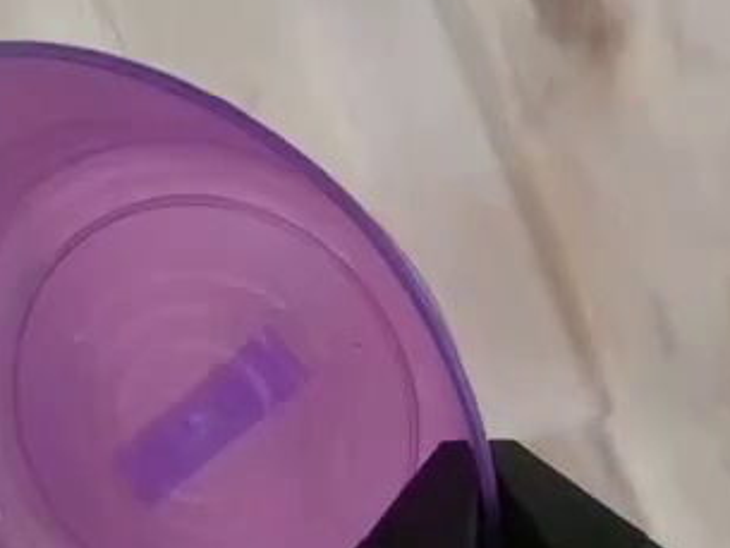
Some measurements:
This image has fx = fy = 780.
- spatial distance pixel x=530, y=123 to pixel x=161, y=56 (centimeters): 10
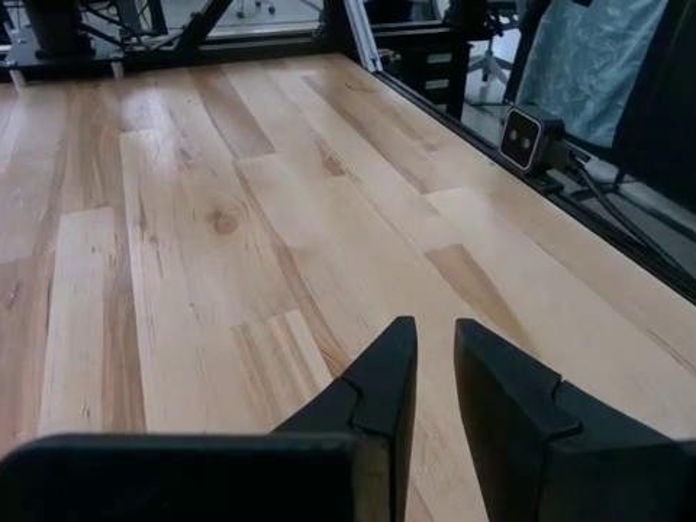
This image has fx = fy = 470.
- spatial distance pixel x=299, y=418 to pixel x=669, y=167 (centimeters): 199
